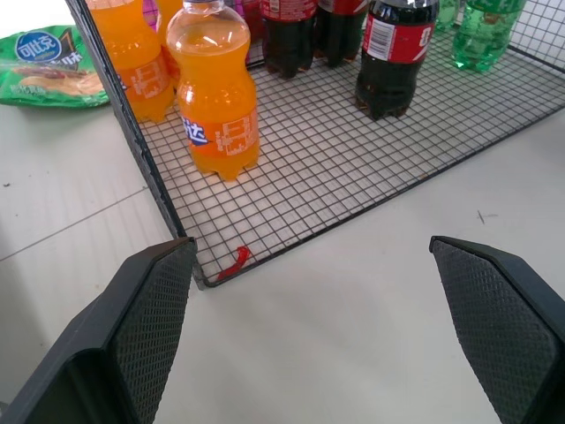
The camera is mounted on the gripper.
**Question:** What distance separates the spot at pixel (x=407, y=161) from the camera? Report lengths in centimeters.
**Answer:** 32

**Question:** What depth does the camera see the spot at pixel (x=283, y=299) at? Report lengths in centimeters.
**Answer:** 23

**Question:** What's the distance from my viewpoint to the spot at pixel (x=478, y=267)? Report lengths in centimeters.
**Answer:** 8

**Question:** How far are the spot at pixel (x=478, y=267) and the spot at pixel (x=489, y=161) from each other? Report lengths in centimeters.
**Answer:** 28

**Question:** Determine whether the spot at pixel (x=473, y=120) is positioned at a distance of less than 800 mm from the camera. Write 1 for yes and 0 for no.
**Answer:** 1

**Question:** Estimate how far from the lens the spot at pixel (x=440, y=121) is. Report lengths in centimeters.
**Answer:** 36

